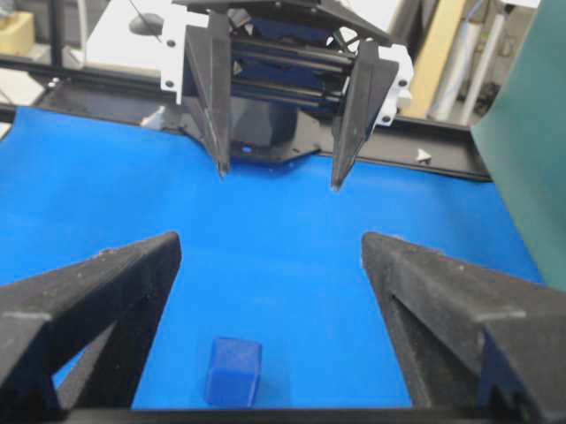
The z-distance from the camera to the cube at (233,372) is 0.42 m.
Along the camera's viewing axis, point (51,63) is 0.89 m out.
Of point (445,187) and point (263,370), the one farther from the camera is point (445,187).
